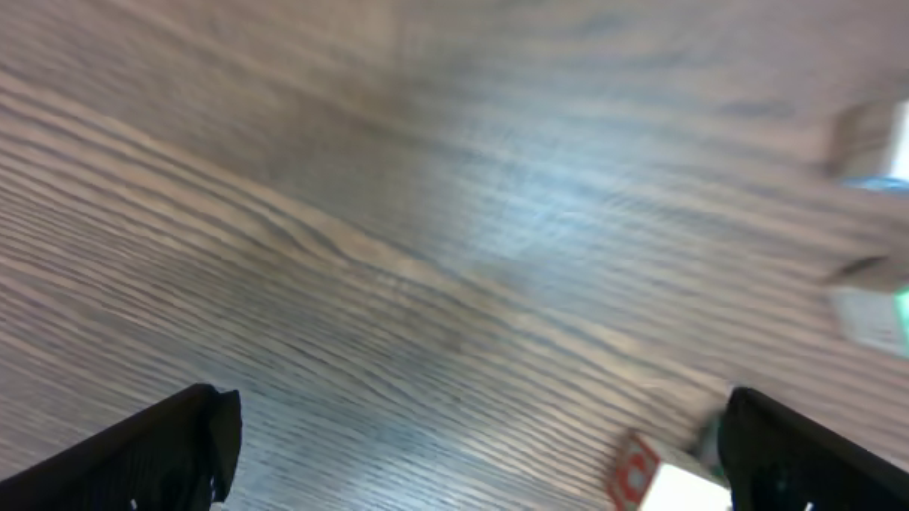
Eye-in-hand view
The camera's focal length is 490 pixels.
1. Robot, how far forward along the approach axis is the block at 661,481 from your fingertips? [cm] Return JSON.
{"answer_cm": 5.4}
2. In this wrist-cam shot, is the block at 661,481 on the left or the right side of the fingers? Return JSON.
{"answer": "right"}
